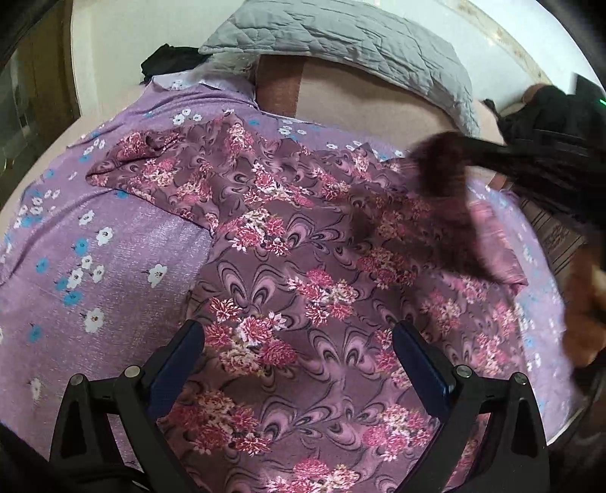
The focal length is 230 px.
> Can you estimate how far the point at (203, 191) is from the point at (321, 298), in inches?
5.9
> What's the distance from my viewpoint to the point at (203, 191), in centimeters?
21.1
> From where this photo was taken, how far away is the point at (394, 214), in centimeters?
25.7
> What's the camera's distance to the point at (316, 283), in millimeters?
182
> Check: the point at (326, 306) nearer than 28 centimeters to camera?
yes
